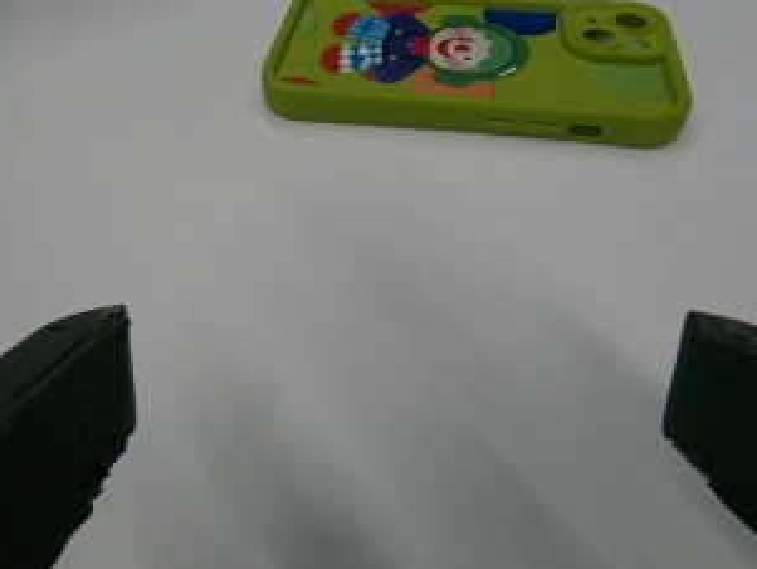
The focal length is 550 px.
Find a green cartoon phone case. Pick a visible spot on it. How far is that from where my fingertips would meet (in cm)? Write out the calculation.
Where the fingertips would meet: pixel (387, 314), depth ≈ 11.2 cm
Green cartoon phone case: pixel (539, 66), depth ≈ 19.9 cm
Ahead = object depth − fingertip depth = 19.9 − 11.2 = 8.7 cm
Right of the fingertips ≈ 6.2 cm
Down from the fingertips ≈ -8.5 cm
Total distance = √(ahead² + right² + down²) = √(8.7² + 6.2² + (-8.5)²) = 13.7 cm
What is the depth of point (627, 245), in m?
0.16
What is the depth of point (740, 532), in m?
0.12
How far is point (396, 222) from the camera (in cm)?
17.3
